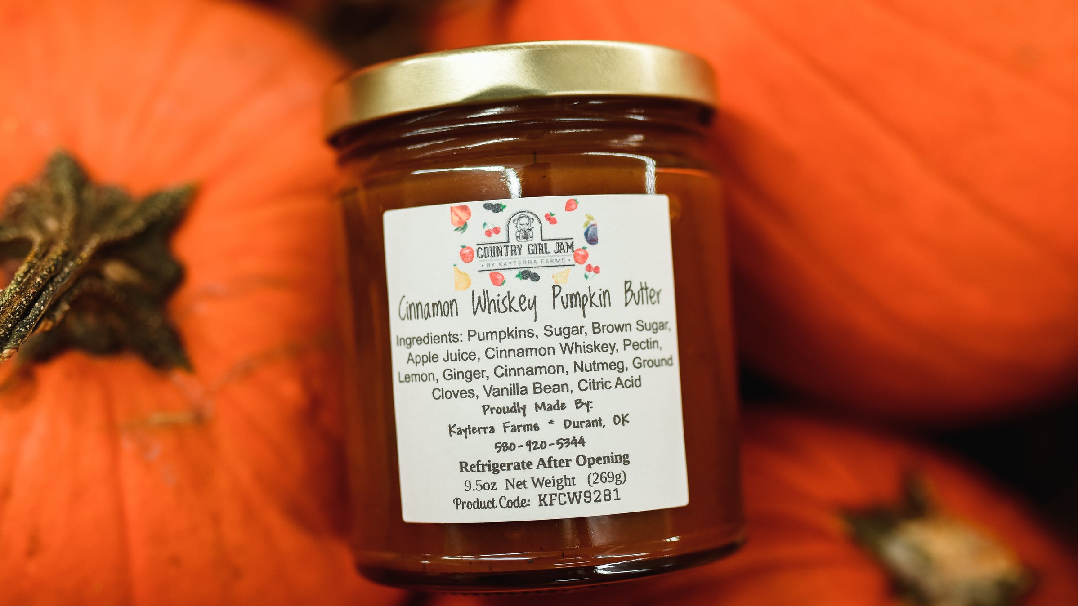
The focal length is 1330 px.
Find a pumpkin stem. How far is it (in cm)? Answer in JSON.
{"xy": [66, 276], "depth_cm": 25.0}
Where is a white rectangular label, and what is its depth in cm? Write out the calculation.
Pixel: (535, 359)
Edge pixels: (519, 199), (552, 515)
Size in pixels = √((552 - 519)² + (515 - 199)²) = 318 px
Physical size ≈ 5.7 cm
Distance from the camera = focal length · physical size / size in pixels = 1330 · 5.7 / 318 = 23.8 cm
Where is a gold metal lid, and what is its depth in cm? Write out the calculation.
Pixel: (516, 78)
Edge pixels: (328, 91), (708, 64)
Size in pixels = √((708 - 328)² + (91 - 64)²) = 381 px
Physical size ≈ 7.0 cm
Distance from the camera = focal length · physical size / size in pixels = 1330 · 7.0 / 381 = 24.4 cm
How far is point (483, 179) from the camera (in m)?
0.239
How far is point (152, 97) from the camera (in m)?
0.289
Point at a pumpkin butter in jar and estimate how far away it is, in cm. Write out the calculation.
Pixel: (534, 317)
Edge pixels: (522, 46), (550, 584)
Size in pixels = √((550 - 522)² + (584 - 46)²) = 539 px
Physical size ≈ 9.9 cm
Distance from the camera = focal length · physical size / size in pixels = 1330 · 9.9 / 539 = 24.4 cm
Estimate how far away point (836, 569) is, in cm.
29.6
